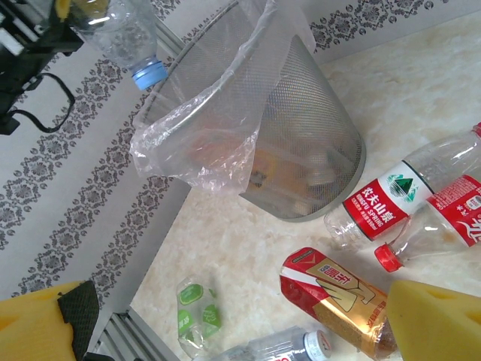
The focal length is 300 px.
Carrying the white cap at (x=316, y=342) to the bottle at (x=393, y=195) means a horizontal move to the right in the frame.
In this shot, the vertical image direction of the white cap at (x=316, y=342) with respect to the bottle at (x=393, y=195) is down.
